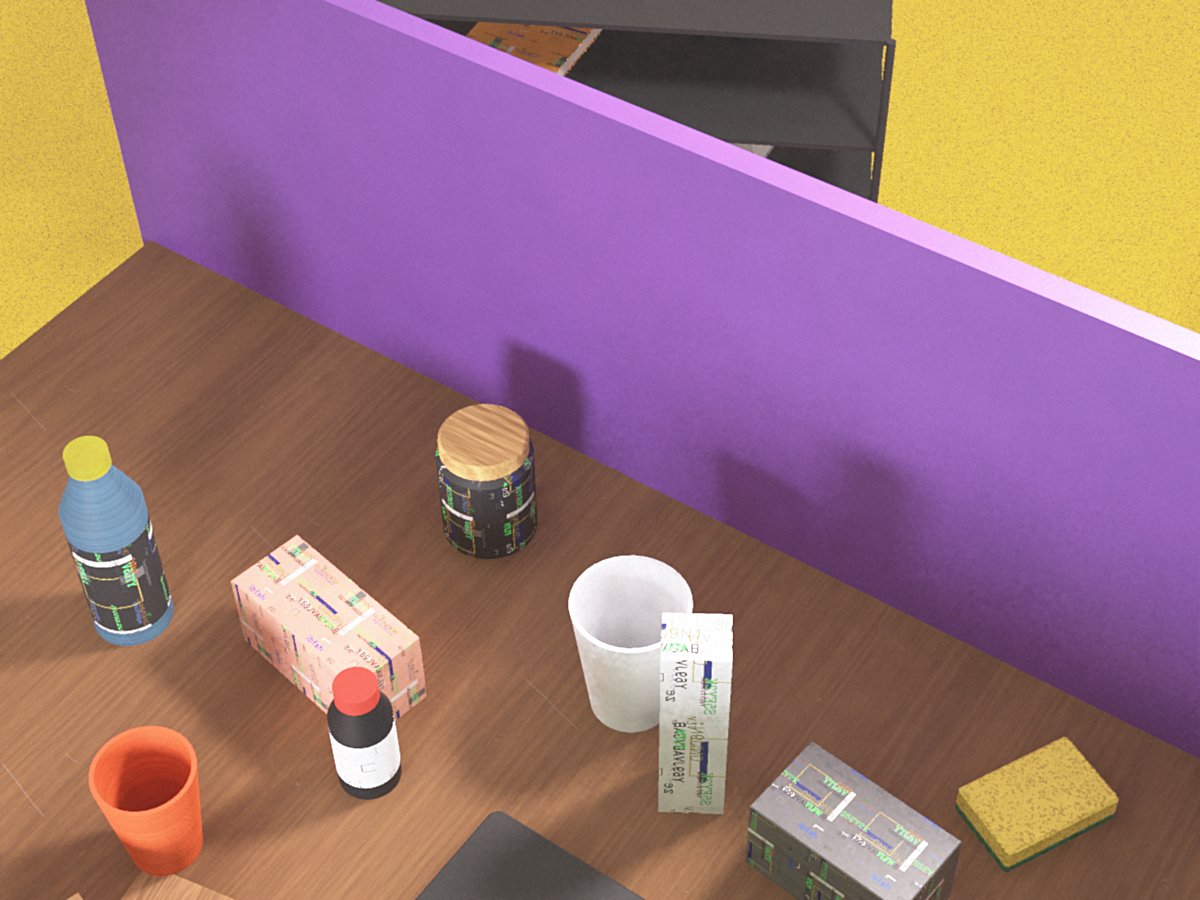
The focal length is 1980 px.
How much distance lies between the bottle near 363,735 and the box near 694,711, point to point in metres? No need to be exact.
0.2 m
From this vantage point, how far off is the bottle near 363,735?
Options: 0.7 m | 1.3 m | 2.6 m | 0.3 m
1.3 m
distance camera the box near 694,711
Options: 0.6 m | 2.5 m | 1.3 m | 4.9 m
1.3 m
